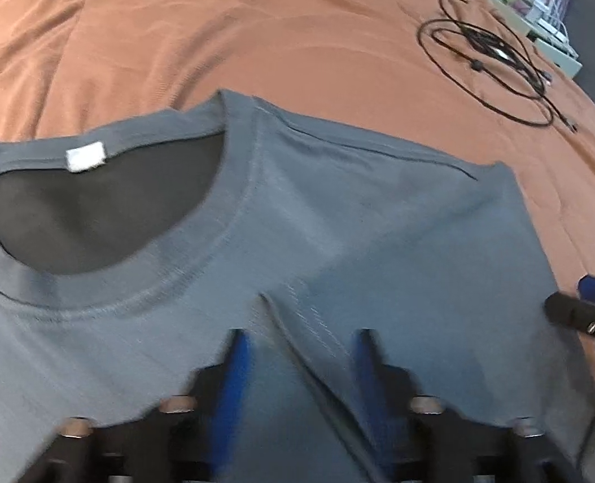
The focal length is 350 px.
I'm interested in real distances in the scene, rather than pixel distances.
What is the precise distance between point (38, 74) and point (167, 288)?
212 mm

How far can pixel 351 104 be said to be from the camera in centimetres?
22.8

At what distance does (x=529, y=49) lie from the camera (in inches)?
17.95

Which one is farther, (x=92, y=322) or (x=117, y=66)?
(x=117, y=66)

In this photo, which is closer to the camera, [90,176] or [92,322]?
[92,322]

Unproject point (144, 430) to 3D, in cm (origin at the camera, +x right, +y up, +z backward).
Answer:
(-3.4, -4.2, -6.3)

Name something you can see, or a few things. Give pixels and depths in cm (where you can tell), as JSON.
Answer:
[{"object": "grey T-shirt", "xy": [353, 218], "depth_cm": 17.6}, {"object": "cable", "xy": [488, 65]}, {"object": "orange bedspread", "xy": [240, 26], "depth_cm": 24.9}]

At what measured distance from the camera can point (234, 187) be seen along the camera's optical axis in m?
0.167

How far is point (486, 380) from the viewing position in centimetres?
14.2

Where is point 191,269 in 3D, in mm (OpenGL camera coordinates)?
(-46, -12, -144)

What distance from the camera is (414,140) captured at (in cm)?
22.5

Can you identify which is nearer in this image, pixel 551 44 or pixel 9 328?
pixel 9 328

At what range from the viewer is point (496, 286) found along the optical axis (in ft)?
0.562

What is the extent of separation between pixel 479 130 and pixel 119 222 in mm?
276

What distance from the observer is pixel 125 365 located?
117 millimetres

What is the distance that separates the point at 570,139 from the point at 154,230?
1.464 ft

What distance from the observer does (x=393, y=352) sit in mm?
138

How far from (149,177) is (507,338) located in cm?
20.4
